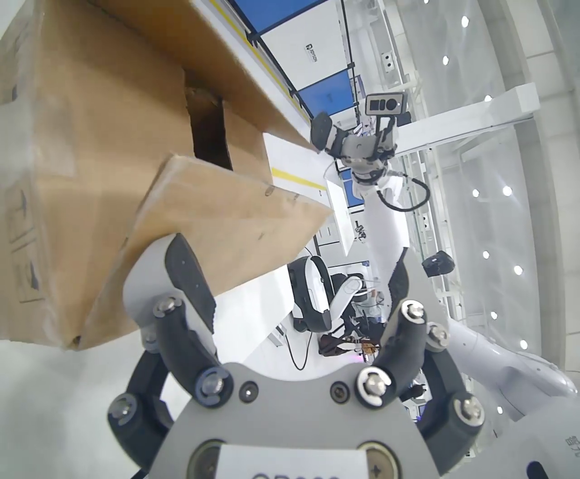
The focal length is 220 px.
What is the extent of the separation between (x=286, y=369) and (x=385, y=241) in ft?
5.398

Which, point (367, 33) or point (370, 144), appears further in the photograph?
point (367, 33)

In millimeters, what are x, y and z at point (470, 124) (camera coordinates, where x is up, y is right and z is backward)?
(3455, 5272, -6155)

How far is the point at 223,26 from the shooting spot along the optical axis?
6.350 ft

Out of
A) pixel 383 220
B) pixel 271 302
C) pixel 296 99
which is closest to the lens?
pixel 383 220

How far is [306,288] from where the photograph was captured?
1.918 meters

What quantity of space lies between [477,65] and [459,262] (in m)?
6.477

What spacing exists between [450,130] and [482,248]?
4096mm

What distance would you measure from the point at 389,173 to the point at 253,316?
44.5 cm

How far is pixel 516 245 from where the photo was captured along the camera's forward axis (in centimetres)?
619.8

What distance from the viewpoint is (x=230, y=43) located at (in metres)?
2.022

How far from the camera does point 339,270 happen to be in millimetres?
3224

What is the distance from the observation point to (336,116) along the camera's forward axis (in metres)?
5.172

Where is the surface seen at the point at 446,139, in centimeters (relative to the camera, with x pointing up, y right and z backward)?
(312.0, 472.7, -653.2)

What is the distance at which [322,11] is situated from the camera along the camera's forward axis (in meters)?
2.310

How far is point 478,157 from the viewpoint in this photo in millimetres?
7471

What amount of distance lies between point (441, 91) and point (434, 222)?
14.912 ft

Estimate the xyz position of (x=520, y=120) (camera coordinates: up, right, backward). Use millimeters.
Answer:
(3343, 6305, -5430)

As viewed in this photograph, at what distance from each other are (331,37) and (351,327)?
12.222 ft

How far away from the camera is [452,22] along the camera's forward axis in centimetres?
619.5

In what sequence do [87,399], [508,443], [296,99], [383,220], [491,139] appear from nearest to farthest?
[87,399]
[508,443]
[383,220]
[296,99]
[491,139]

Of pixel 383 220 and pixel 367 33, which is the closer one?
pixel 383 220

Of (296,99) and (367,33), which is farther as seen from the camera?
(367,33)
